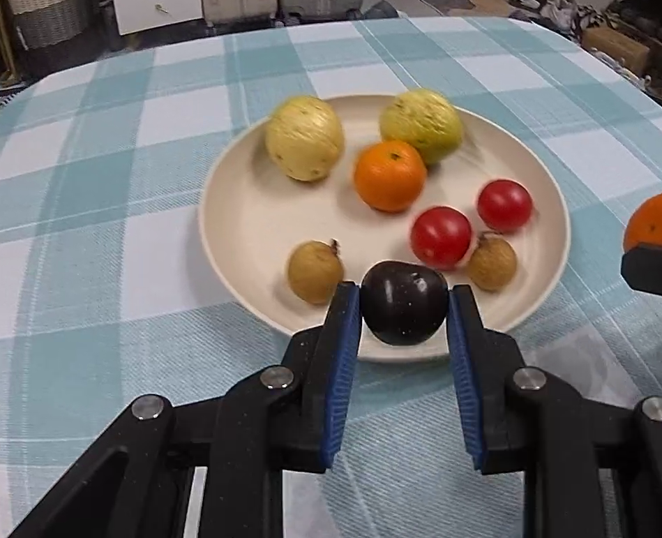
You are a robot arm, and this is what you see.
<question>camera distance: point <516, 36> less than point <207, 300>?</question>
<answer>no</answer>
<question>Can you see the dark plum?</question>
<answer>yes</answer>
